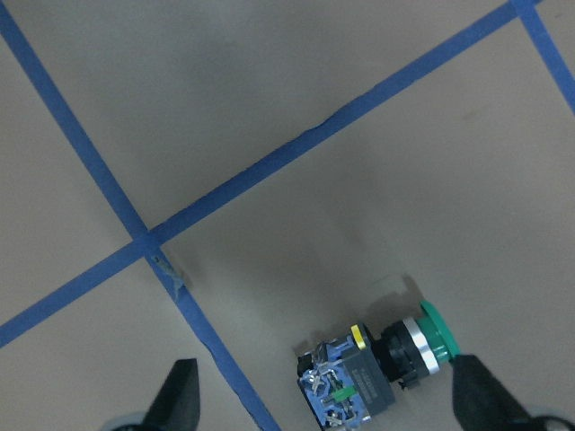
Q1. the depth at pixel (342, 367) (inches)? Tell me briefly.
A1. The distance between the lens and pixel (342, 367) is 8.0 in.

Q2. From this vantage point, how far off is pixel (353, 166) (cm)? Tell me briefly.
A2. From the viewpoint of this photo, pixel (353, 166) is 22.6 cm away.

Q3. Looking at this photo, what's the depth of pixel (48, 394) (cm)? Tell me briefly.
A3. The z-distance from the camera to pixel (48, 394) is 23.0 cm.

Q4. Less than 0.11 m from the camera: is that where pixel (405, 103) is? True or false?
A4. False

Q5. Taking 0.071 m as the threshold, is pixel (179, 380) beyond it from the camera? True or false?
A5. True

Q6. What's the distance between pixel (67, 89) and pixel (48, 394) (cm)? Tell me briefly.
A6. Pixel (67, 89) and pixel (48, 394) sit about 16.8 cm from each other.

